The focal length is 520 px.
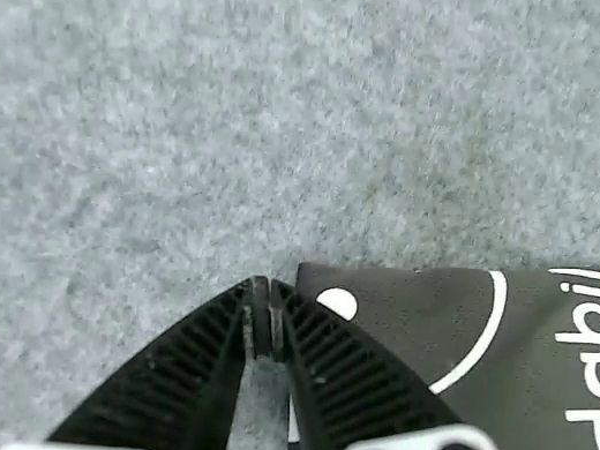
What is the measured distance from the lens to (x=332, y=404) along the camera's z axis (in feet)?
0.290

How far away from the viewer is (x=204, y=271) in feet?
0.517

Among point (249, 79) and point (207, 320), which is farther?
point (249, 79)

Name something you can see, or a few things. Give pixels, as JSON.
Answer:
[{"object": "olive shirt", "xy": [488, 340]}]

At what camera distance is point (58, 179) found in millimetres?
151

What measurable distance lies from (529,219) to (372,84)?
2.81 inches

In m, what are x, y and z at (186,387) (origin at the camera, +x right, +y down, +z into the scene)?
(-0.020, 0.028, 0.093)

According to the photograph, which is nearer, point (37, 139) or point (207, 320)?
point (207, 320)

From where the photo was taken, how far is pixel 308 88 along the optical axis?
16.9cm

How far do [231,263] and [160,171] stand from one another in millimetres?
35

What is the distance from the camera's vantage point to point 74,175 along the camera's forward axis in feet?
0.498

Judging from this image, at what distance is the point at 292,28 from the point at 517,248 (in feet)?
0.347

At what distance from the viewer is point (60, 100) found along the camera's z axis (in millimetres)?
152

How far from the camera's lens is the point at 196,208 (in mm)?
158

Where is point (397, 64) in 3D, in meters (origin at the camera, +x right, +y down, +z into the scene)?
(0.033, -0.054, 0.177)

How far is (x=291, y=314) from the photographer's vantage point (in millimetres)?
116

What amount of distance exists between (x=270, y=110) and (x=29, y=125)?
71 mm

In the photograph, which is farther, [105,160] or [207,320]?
[105,160]
